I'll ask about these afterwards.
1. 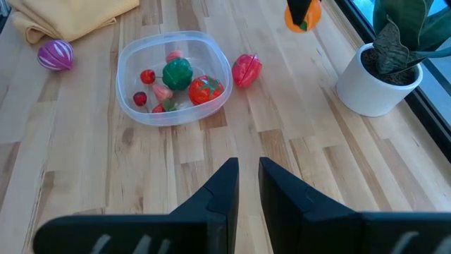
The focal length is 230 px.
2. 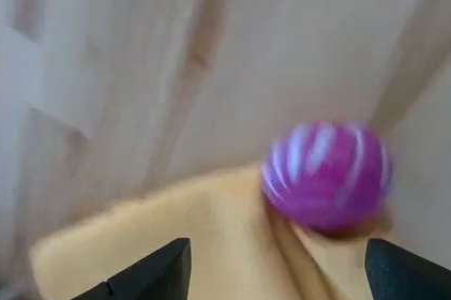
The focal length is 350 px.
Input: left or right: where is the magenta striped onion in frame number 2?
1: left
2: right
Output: 2
